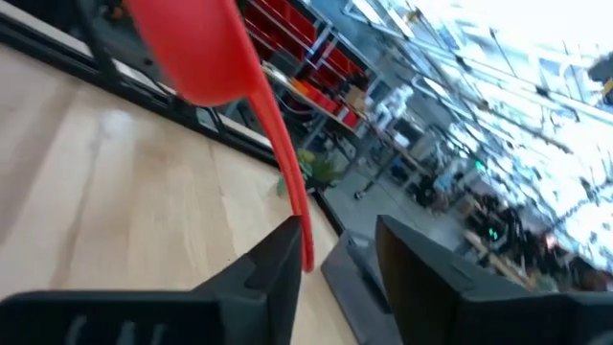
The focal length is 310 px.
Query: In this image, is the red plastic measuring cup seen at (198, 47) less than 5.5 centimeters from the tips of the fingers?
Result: no
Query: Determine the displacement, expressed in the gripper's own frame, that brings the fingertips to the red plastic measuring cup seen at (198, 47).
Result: left: 4.8 centimeters, then up: 5.9 centimeters, then forward: 1.8 centimeters
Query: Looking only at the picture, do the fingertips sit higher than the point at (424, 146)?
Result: no
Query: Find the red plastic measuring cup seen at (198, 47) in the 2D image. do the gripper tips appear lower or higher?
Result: lower
